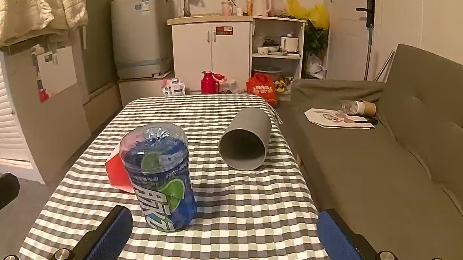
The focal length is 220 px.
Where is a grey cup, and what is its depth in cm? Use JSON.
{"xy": [245, 139], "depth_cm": 38.5}
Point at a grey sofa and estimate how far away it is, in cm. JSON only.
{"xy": [405, 162], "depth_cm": 66.5}
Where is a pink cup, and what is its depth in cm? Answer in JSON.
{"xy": [117, 173], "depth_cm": 27.1}
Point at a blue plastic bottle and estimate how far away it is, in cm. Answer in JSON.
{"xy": [162, 176], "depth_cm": 19.5}
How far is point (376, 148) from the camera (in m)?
0.754
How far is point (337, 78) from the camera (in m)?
1.785
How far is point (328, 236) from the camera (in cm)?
9.0
